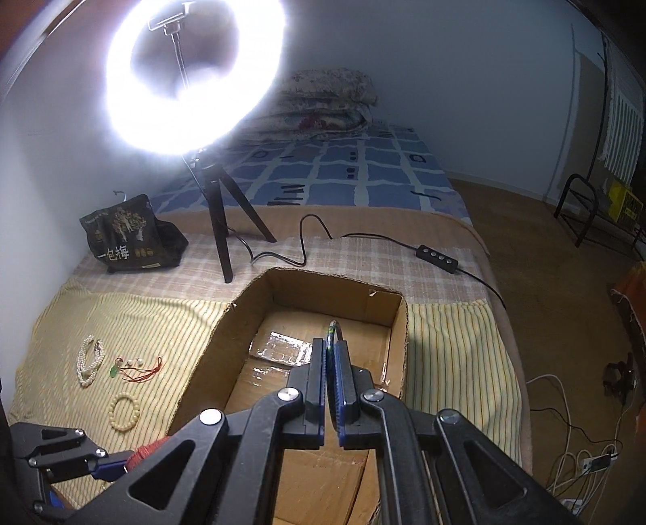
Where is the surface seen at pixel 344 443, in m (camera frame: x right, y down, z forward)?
(0.006, 0.050, 0.064)

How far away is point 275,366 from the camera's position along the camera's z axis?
0.264 metres

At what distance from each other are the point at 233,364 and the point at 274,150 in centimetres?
88.6

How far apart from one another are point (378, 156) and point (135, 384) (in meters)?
0.913

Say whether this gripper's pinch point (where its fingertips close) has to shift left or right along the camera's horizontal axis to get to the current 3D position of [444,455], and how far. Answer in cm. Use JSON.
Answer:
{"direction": "right", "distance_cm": 3.3}

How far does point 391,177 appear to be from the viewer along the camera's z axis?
2.131 feet

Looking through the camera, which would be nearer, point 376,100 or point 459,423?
point 459,423

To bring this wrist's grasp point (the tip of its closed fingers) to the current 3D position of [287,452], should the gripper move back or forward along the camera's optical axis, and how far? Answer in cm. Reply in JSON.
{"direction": "forward", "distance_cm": 6.7}

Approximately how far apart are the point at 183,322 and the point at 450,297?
0.383 m

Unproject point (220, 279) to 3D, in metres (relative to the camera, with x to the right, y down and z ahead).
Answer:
(-0.168, -0.002, 0.378)

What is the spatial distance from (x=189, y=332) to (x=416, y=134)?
1295 millimetres

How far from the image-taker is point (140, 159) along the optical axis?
630 millimetres

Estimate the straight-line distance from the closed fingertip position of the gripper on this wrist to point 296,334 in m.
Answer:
0.166

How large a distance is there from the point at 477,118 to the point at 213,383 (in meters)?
1.750

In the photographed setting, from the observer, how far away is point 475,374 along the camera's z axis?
0.771 feet

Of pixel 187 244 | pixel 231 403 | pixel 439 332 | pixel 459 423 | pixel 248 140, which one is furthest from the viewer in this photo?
pixel 248 140

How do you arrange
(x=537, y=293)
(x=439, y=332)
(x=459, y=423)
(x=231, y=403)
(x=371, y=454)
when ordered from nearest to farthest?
(x=459, y=423) < (x=371, y=454) < (x=231, y=403) < (x=439, y=332) < (x=537, y=293)

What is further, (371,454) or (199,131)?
(199,131)

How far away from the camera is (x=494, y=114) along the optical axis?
1.010 m

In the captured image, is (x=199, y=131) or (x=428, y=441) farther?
(x=199, y=131)

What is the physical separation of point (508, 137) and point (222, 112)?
173.5 cm

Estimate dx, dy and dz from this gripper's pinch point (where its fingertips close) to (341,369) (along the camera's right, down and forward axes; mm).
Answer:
(6, -1, -32)

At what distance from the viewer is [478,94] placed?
0.954 m

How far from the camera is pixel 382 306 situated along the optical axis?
0.886ft

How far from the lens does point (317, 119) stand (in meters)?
0.876

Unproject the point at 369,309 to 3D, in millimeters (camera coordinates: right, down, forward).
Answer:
(51, 33, 280)

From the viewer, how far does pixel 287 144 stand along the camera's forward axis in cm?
92.1
